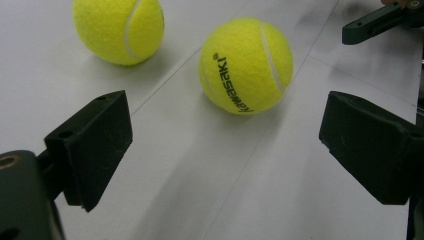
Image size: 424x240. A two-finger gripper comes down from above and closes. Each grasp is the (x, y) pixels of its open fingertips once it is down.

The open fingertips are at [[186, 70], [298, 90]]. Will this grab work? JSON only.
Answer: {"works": true}

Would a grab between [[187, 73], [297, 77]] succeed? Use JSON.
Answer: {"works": true}

